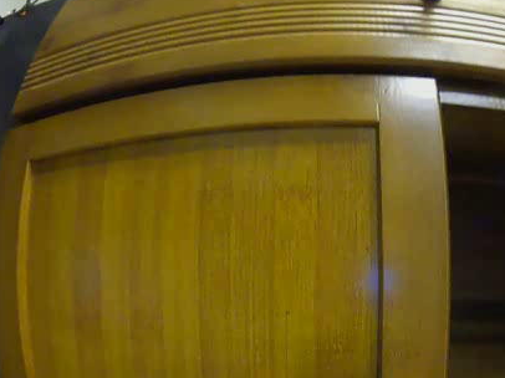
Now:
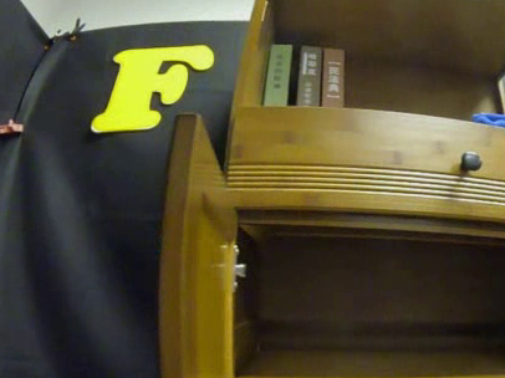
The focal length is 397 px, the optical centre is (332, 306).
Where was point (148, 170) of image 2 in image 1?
hidden
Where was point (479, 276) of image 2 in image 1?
[504, 236]
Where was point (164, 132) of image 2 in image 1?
hidden
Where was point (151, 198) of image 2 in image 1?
hidden
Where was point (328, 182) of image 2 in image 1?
[166, 40]
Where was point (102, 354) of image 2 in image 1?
hidden
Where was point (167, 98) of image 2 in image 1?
hidden
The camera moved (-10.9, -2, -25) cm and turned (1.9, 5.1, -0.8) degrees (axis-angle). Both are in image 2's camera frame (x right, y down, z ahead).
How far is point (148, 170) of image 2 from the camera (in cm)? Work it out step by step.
Same point in image 1: hidden, so can't triangulate
Depth ≈ 77.5 cm
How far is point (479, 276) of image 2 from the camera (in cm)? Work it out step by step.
Same point in image 1: (504, 236)
Lens distortion: too large to triangulate
Depth ≈ 78.7 cm
